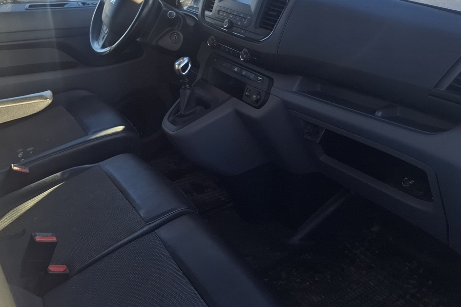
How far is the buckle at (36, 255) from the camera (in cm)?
105.0
